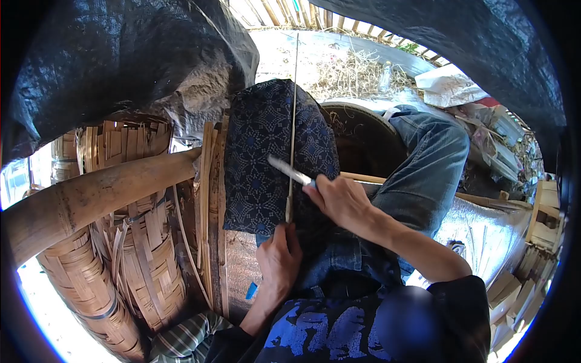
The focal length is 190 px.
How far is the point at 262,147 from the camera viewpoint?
0.345 meters

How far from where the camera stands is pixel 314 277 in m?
0.273

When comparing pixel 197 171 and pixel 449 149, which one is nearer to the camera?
pixel 449 149

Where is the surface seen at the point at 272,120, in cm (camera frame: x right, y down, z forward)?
(-2.8, -10.6, 35.5)

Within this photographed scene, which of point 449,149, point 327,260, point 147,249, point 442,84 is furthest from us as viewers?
point 442,84

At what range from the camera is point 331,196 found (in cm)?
30.1

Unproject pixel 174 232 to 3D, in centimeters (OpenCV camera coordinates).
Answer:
(-44.1, 22.9, 60.8)

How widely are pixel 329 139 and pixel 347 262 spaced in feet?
0.853

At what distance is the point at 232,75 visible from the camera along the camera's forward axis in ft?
1.574

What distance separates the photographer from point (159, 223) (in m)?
0.444

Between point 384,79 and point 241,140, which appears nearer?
point 241,140

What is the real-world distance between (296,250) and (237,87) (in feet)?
1.623

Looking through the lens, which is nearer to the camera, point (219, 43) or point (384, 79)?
point (219, 43)

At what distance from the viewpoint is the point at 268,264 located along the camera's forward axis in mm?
275

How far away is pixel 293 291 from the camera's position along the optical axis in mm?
287

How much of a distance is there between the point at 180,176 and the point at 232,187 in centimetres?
15.9

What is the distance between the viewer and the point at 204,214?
51.6cm

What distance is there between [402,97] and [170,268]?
137.1 cm

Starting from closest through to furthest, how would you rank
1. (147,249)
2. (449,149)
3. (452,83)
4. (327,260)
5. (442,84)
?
(327,260)
(449,149)
(147,249)
(452,83)
(442,84)

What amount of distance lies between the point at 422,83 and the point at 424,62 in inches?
6.98

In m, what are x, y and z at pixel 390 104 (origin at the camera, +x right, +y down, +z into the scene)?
(0.561, -0.377, 0.849)

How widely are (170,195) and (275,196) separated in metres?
0.447

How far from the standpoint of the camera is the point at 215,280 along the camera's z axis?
0.574m
